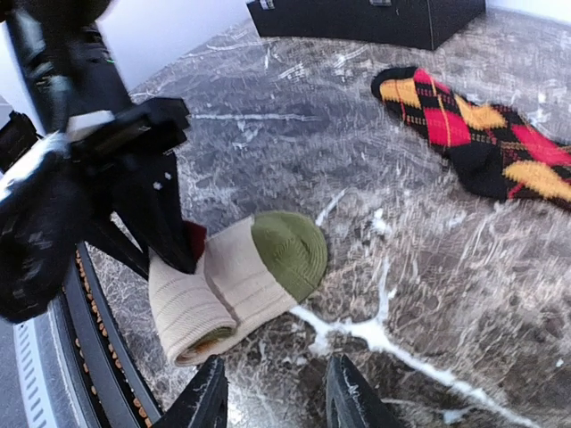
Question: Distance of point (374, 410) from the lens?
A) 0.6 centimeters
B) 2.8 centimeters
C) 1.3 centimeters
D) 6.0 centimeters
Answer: D) 6.0 centimeters

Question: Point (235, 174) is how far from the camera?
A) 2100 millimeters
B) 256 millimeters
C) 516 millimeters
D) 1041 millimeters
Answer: B) 256 millimeters

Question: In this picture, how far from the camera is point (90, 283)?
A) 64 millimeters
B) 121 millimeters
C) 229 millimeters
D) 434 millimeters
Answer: C) 229 millimeters

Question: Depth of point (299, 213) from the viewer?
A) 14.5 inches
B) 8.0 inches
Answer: B) 8.0 inches

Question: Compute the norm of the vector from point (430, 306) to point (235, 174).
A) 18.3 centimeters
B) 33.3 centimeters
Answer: A) 18.3 centimeters

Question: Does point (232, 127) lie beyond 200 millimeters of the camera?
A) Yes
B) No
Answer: A) Yes

